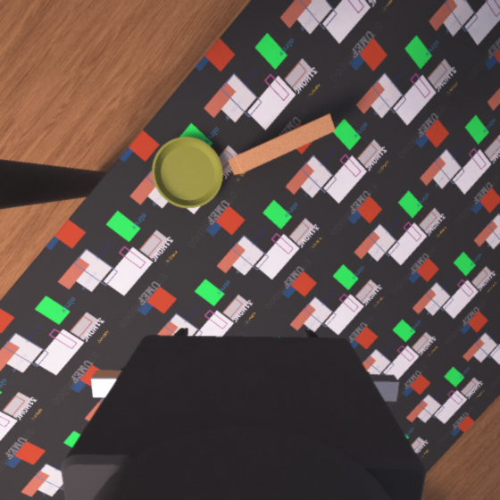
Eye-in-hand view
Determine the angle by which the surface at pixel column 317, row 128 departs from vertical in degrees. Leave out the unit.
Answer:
90
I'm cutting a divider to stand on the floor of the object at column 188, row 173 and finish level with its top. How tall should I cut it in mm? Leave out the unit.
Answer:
11
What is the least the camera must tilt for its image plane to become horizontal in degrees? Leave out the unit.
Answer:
16
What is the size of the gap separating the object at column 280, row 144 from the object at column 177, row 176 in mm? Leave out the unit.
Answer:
13
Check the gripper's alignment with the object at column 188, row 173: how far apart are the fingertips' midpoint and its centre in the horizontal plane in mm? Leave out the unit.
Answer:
99
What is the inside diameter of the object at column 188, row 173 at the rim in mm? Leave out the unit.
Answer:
92
